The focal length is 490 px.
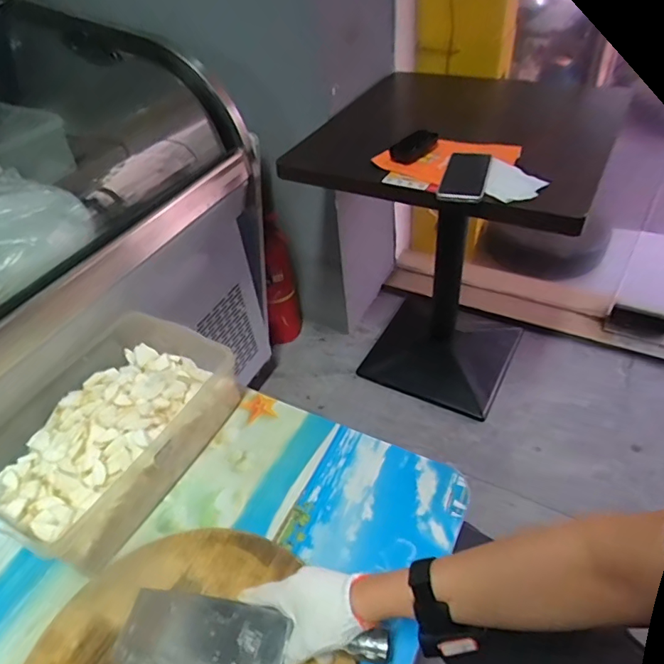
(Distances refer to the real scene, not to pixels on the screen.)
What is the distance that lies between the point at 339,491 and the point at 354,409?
0.72 meters

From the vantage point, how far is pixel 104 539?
0.66 metres

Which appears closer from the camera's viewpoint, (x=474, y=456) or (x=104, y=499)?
(x=104, y=499)

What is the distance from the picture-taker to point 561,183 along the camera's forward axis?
825mm

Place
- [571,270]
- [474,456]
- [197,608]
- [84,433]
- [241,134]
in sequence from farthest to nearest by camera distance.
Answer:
1. [571,270]
2. [474,456]
3. [241,134]
4. [84,433]
5. [197,608]

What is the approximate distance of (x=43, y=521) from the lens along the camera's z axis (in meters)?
0.65

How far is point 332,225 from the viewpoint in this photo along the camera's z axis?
4.444 feet

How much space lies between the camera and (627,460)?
1.24 meters

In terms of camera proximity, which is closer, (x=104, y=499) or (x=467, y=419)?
(x=104, y=499)

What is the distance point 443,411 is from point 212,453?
79.3 cm

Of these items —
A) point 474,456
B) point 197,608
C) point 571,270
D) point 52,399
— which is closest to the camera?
point 197,608

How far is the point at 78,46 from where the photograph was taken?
0.93 m

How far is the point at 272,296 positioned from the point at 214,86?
0.68 meters

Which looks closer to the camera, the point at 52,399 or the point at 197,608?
the point at 197,608

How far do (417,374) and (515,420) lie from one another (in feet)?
1.00

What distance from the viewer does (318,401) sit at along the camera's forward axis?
1475mm

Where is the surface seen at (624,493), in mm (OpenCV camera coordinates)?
(701, 388, 1169)

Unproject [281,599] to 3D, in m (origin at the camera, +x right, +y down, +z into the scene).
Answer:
(-0.055, 0.295, 0.537)

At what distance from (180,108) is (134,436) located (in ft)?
2.27

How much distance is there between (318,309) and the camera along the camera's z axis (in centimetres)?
162.8

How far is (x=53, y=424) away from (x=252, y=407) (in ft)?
1.01

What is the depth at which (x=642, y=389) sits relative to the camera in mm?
1378

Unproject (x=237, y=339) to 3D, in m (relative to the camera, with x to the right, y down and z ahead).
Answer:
(-0.249, 0.020, 1.290)
